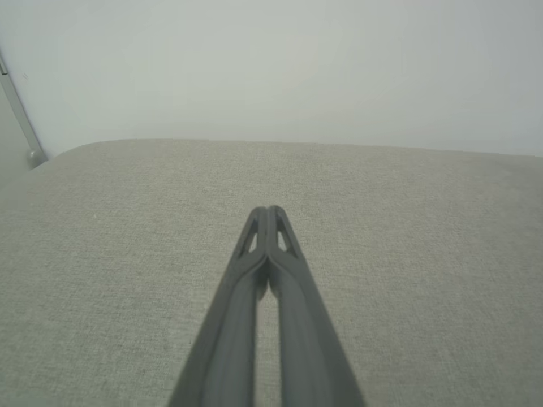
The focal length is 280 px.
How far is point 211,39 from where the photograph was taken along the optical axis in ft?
1.884

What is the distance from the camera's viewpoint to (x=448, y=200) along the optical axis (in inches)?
12.69

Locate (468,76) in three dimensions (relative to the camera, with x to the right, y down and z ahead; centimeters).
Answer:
(43.4, -28.0, 57.0)

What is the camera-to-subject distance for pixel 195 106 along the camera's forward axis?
2.170ft

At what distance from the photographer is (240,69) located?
0.604m

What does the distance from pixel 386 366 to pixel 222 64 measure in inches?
24.30

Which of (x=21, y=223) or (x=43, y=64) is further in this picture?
(x=43, y=64)

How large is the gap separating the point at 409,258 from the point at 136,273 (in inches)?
9.65

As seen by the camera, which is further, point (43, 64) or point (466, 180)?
point (43, 64)

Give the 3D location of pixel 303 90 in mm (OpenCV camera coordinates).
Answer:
(74, -257, 616)

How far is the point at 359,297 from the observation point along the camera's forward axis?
8.78 inches

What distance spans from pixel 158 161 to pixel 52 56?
1.575 feet

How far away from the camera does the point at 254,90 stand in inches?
24.66

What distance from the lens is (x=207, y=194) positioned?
337mm

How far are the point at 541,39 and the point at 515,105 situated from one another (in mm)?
141

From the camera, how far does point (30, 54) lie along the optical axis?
0.625 meters

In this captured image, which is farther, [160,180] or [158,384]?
[160,180]

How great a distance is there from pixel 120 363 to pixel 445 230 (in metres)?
0.308

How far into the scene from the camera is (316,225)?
287mm

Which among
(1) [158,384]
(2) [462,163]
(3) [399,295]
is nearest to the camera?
(1) [158,384]

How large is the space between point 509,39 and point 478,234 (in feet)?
1.735

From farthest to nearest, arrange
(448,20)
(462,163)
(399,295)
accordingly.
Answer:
(448,20) > (462,163) > (399,295)

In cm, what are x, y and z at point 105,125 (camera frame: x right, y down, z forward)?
(-42.8, -20.3, 71.5)
